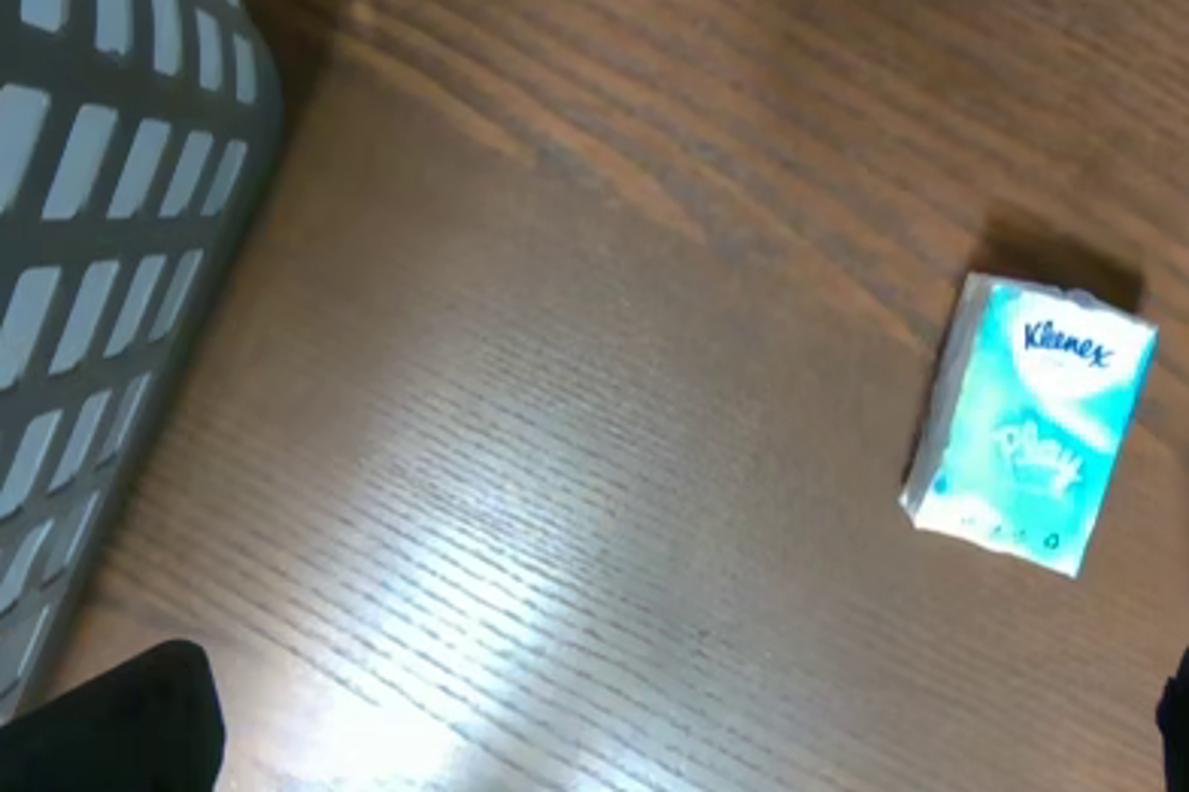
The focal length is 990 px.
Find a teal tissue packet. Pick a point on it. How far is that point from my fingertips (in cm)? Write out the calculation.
Where the fingertips would meet: at (672, 700), depth: about 9.5 cm
Teal tissue packet: at (1047, 353), depth: about 27.3 cm
Forward = object depth - fingertip depth = 27.3 - 9.5 = 17.8 cm
Right of the fingertips: about 10.2 cm
Down from the fingertips: about -3.3 cm
Total distance = sqrt(forward^2 + right^2 + down^2) = sqrt(17.8^2 + 10.2^2 + (-3.3)^2) = 20.8 cm
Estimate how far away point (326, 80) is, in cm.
30.6
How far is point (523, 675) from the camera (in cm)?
32.0
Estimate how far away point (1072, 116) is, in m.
0.296
